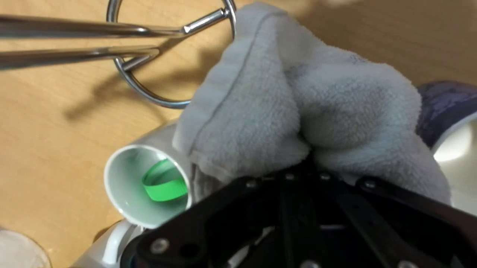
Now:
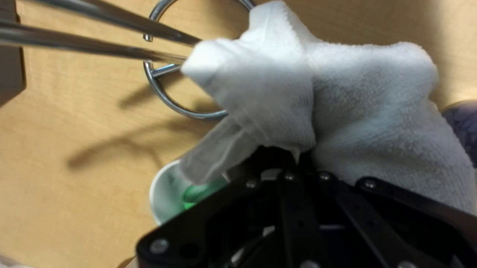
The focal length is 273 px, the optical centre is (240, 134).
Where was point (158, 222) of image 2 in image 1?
[114, 204]
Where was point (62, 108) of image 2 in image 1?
[24, 81]
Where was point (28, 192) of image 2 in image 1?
[4, 164]
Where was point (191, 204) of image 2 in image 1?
[149, 185]
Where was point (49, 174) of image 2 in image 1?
[21, 147]
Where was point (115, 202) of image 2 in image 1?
[87, 176]
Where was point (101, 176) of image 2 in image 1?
[72, 151]
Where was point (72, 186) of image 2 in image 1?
[44, 160]
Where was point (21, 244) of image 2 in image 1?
[4, 212]
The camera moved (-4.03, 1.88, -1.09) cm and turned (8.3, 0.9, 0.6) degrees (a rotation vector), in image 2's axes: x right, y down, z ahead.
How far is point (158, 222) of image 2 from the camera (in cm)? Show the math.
Same point in image 1: (114, 204)
Lens distortion: small
Corrected for the turn = (114, 204) rotated by (-8.3, -0.9, -0.6) degrees = (103, 250)
Shift in x = 103 - 158 = -55 px
Pixels from centre = 103 - 240 = -137 px
Depth = (focal length * move right - pixels from centre * move ahead) / shift = (273 * (-4.03) - (-137) * (-1.09)) / (-55) = (-1100.19 - 149.33) / (-55) = -1249.52 / (-55) = 22.7 cm
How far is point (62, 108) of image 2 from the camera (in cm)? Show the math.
Same point in image 1: (24, 81)
Lens distortion: small
Corrected for the turn = (24, 81) rotated by (-8.3, -0.9, -0.6) degrees = (20, 123)
Shift in x = 20 - 62 = -42 px
Pixels from centre = 20 - 240 = -220 px
Depth = (focal length * move right - pixels from centre * move ahead) / shift = (273 * (-4.03) - (-220) * (-1.09)) / (-42) = (-1100.19 - 239.8) / (-42) = -1339.99 / (-42) = 31.9 cm
